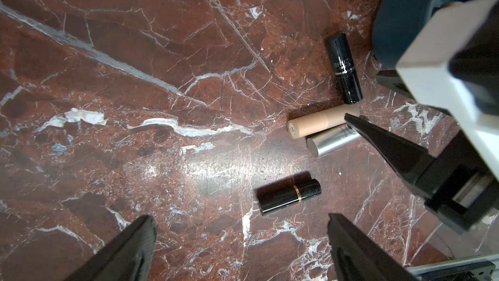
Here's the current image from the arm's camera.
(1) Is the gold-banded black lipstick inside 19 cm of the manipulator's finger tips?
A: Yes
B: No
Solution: A: Yes
